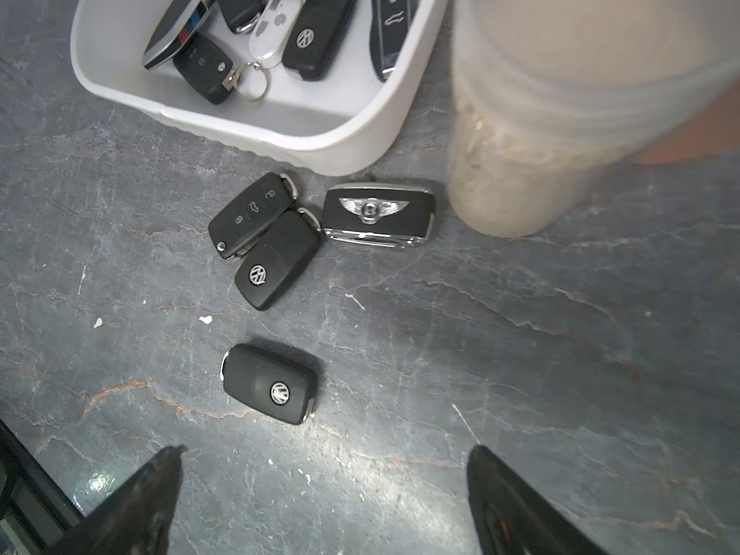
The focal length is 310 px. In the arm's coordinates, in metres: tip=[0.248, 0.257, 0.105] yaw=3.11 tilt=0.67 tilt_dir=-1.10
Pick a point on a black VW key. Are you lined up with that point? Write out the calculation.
Black VW key: at (280, 257)
Going straight down, the gripper lands at: (385, 385)
Error right in the picture ≈ -0.063 m
Error up in the picture ≈ 0.074 m
Picture right, in the arm's axes = (cos(yaw), sin(yaw)) = (cos(3.11), sin(3.11)) = (-1.000, 0.032)
Picture up, in the arm's axes = (-sin(yaw), cos(yaw)) = (-0.032, -1.000)
Move = error right · picture right + error up · picture up = -0.063 · (-1.000, 0.032) + 0.074 · (-0.032, -1.000) = (0.061, -0.076) m
Goal = tip + move = (0.248, 0.257) + (0.061, -0.076) = (0.309, 0.181) m
Length of the move = √(0.061² + (-0.076)²) = 0.097 m
Lined up (within 0.02 m)? 0.097 ≥ 0.02, so no
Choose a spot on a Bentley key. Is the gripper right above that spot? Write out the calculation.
Bentley key: at (376, 214)
Going straight down, the gripper lands at: (385, 385)
Error right in the picture ≈ 0.000 m
Error up in the picture ≈ 0.093 m
Picture right, in the arm's axes = (cos(yaw), sin(yaw)) = (cos(3.11), sin(3.11)) = (-1.000, 0.032)
Picture up, in the arm's axes = (-sin(yaw), cos(yaw)) = (-0.032, -1.000)
Move = error right · picture right + error up · picture up = 0.000 · (-1.000, 0.032) + 0.093 · (-0.032, -1.000) = (-0.003, -0.093) m
Goal = tip + move = (0.248, 0.257) + (-0.003, -0.093) = (0.245, 0.164) m
Length of the move = √((-0.003)² + (-0.093)²) = 0.093 m
Lined up (within 0.02 m)? 0.093 ≥ 0.02, so no
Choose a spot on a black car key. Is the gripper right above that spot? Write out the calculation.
Black car key: at (255, 209)
Going straight down, the gripper lands at: (385, 385)
Error right in the picture ≈ -0.082 m
Error up in the picture ≈ 0.105 m
Picture right, in the arm's axes = (cos(yaw), sin(yaw)) = (cos(3.11), sin(3.11)) = (-1.000, 0.032)
Picture up, in the arm's axes = (-sin(yaw), cos(yaw)) = (-0.032, -1.000)
Move = error right · picture right + error up · picture up = -0.082 · (-1.000, 0.032) + 0.105 · (-0.032, -1.000) = (0.079, -0.108) m
Goal = tip + move = (0.248, 0.257) + (0.079, -0.108) = (0.327, 0.149) m
Length of the move = √(0.079² + (-0.108)²) = 0.134 m
Lined up (within 0.02 m)? 0.134 ≥ 0.02, so no
